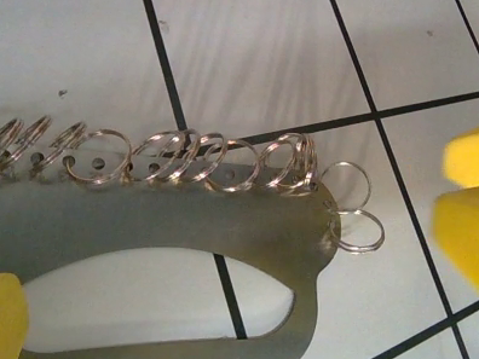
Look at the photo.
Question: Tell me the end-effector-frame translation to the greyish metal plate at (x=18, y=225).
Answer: Left: 0.078 meters, then down: 0.025 meters, then forward: 0.054 meters

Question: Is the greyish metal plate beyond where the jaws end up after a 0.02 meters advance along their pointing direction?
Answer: Yes

